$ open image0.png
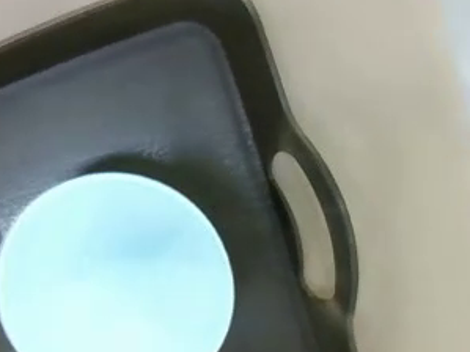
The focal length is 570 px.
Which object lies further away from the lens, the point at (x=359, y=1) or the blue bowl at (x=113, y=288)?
point at (x=359, y=1)
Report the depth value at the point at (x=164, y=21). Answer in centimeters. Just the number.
29.7
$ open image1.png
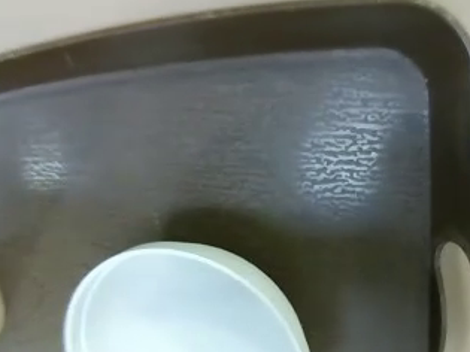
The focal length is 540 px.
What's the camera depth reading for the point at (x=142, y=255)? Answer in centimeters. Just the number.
21.7
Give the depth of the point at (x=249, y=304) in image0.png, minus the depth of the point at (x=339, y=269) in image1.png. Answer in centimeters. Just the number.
7.6
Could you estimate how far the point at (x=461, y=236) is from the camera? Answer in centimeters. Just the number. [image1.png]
20.6
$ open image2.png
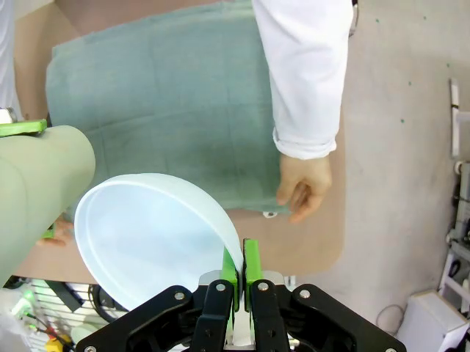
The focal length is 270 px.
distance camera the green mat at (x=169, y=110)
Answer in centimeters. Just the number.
40.7
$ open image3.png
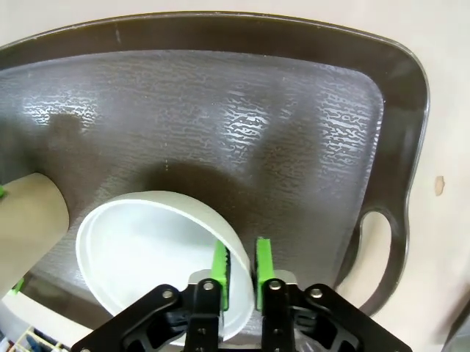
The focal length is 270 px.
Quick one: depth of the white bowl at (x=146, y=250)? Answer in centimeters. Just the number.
17.4
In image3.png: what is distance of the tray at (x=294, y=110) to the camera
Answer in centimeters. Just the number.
15.2
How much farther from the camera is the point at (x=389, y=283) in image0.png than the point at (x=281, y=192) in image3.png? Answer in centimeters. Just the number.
15.7
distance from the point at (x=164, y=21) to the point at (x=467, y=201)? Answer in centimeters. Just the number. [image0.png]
20.3
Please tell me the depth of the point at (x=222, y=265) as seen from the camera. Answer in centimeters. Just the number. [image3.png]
12.1
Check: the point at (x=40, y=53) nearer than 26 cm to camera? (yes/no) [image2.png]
no
